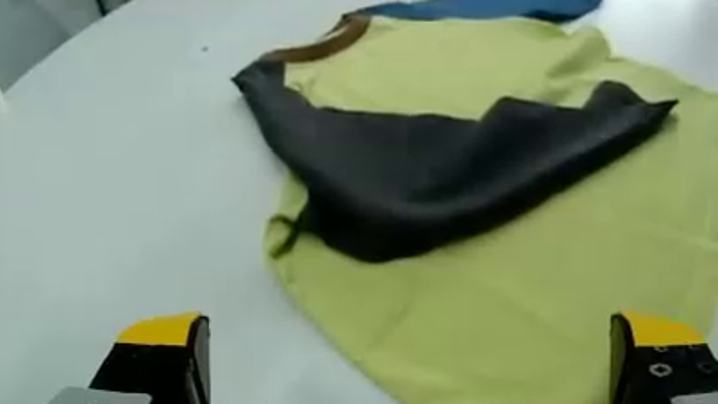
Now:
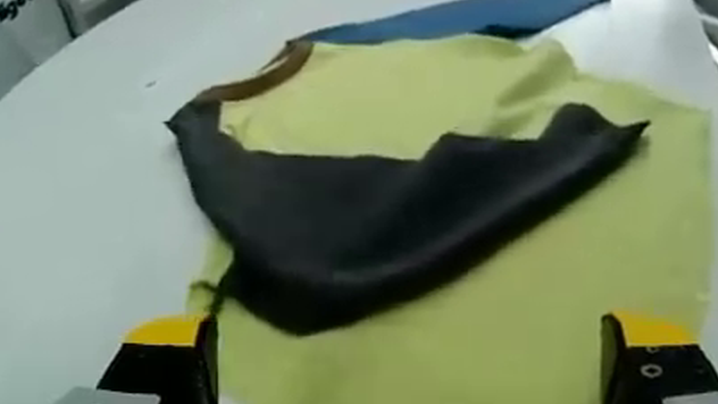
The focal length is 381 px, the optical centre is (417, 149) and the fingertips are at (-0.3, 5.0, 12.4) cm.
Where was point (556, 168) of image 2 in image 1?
[599, 132]
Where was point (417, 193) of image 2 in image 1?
[478, 146]
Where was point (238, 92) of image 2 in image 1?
[301, 55]
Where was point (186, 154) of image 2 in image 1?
[255, 107]
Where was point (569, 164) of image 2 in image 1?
[609, 130]
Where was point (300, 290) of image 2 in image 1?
[375, 222]
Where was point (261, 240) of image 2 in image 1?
[336, 179]
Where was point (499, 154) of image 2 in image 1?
[548, 119]
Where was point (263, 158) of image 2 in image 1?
[330, 113]
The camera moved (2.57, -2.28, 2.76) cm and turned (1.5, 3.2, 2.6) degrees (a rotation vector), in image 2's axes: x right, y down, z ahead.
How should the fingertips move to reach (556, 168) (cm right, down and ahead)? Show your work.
Same point in image 1: (599, 132)
Lens distortion: too large to triangulate
Depth ≈ 22.2 cm
Right of the camera ≈ 8.5 cm
Down from the camera ≈ 1.2 cm
From the fingertips = (right, down, depth) - fingertips = (8.5, 1.2, 22.2) - (-0.3, 5.0, 12.4) = (8.8, -3.8, 9.8) cm
Between the fingers? no
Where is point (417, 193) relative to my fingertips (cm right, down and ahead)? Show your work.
Same point in image 1: (478, 146)
Lens distortion: small
Without the rotation = (478, 146) rotated by (-1.5, -3.2, -2.6) degrees = (456, 154)
Disparity in x = 456 - 417 = 39 px
Pixels from centre = 456 - 417 = 39 px
Depth = (focal length × move right - pixels from centre × move ahead) / disparity = (381 × 2.57 - 39 × 2.76) / 39 = (979.17 - 107.64) / 39 = 871.53 / 39 = 22.3 cm
Right of the camera = (x - centre x) × depth / focal length = (417 - 417) × 22.3 / 381 = 0.0 cm
Down from the camera = (y - centre y) × depth / focal length = (193 - 149) × 22.3 / 381 = 2.6 cm
From the fingertips = (right, down, depth) - fingertips = (0.0, 2.6, 22.3) - (-0.3, 5.0, 12.4) = (0.3, -2.4, 9.9) cm
Between the fingers? no
